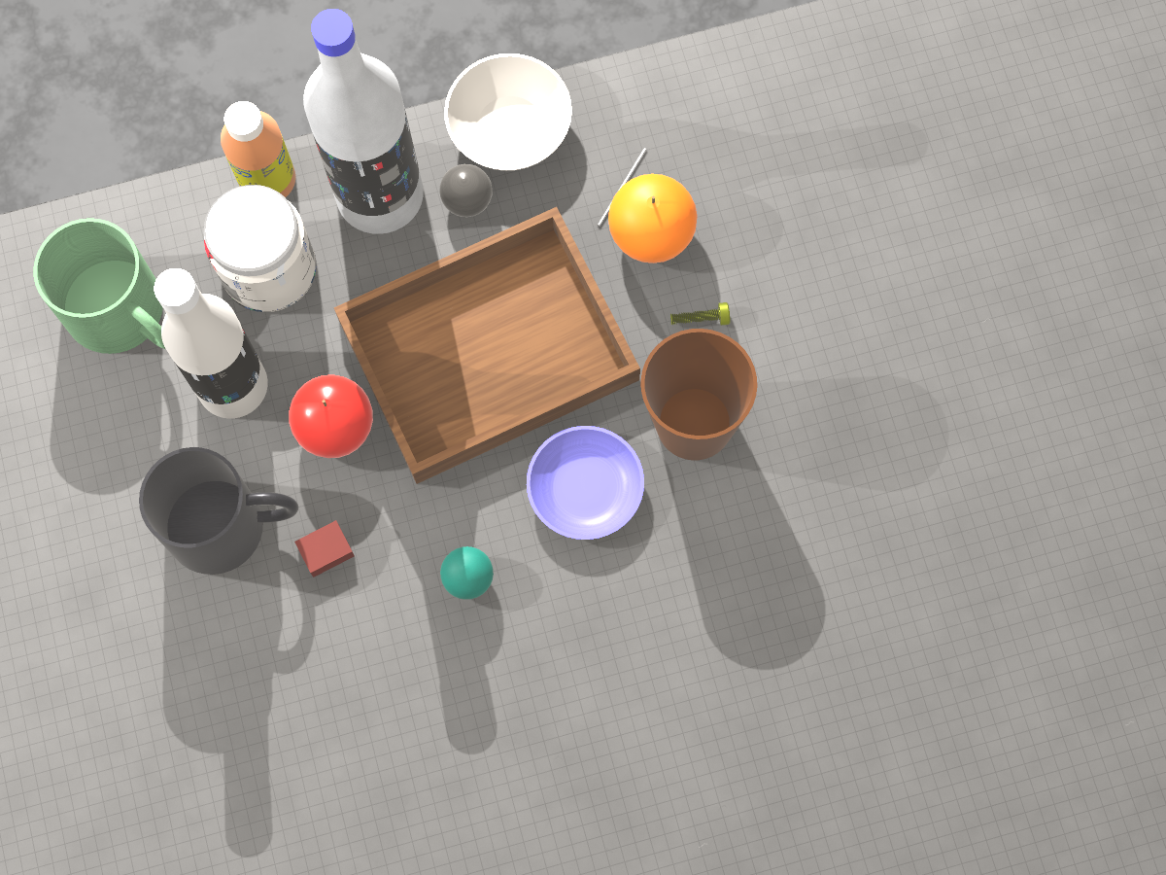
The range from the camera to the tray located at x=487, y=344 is 1.72 m.
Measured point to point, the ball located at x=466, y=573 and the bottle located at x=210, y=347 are 0.27 m apart.
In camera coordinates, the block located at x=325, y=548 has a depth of 1.66 m.
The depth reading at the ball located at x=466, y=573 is 1.63 m.
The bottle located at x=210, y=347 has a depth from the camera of 1.57 m.
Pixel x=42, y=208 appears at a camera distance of 1.77 m.
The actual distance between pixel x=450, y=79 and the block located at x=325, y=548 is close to 1.27 m.
